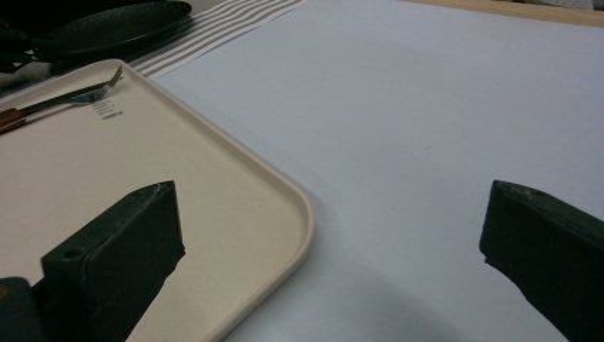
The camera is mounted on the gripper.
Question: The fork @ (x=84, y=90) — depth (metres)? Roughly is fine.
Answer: 0.33 metres

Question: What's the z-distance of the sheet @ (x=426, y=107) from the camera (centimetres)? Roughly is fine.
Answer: 24 centimetres

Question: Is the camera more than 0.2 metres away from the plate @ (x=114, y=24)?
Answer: Yep

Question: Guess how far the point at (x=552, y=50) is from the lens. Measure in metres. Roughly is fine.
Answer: 0.27 metres

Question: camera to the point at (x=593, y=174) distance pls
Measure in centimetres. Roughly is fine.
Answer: 17 centimetres

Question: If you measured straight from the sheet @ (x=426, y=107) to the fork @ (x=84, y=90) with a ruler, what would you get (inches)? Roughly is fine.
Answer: 13 inches

